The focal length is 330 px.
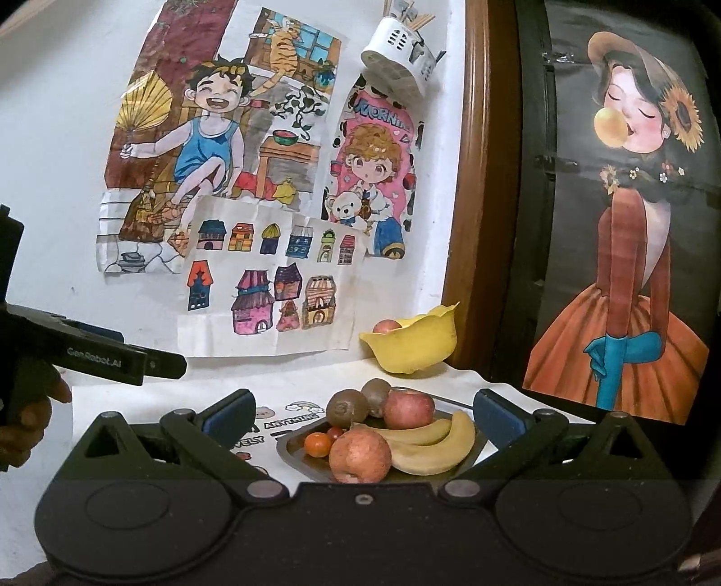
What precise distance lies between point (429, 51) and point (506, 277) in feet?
2.121

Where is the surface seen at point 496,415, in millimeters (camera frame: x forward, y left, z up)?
(109, -47, -37)

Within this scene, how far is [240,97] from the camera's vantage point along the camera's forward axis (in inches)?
17.97

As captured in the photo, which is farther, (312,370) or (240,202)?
(312,370)

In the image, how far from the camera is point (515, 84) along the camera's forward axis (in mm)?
792

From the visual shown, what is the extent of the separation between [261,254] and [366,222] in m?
0.253

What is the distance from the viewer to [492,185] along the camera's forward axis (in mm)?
765

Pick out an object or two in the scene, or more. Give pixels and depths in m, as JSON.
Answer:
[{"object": "metal tray", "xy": [293, 443], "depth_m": 0.383}]

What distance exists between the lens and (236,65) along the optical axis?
1.407 ft

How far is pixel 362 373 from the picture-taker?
679 mm

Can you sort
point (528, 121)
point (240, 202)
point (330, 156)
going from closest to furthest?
point (240, 202)
point (330, 156)
point (528, 121)

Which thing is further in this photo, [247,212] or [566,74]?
[566,74]

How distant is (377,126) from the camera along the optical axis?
66.3 centimetres

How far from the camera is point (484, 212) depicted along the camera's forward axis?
2.483 feet

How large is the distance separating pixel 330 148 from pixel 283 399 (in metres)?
0.467

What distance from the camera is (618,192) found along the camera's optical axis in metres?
0.712

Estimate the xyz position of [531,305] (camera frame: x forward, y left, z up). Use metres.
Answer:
(0.890, -0.485, 0.014)

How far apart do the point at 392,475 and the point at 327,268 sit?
16.54 inches
